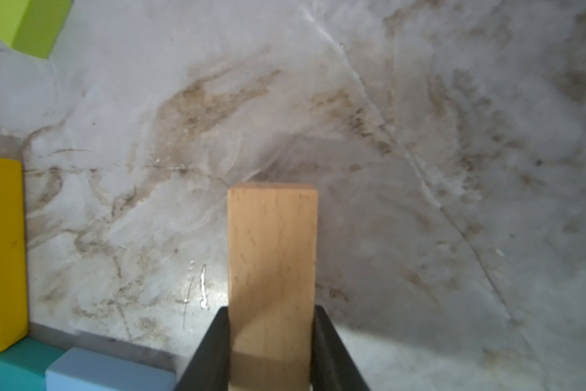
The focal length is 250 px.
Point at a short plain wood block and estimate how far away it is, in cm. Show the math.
Pixel: (272, 211)
Edges: (228, 291), (314, 291)
Size in pixels = 314 - 228 = 86 px
True size ≈ 2.9 cm
Distance = focal length * true size / size in pixels = 250 * 2.9 / 86 = 8.4 cm
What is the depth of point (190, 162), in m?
0.109
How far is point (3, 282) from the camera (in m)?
0.122
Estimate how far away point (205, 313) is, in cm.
11.5
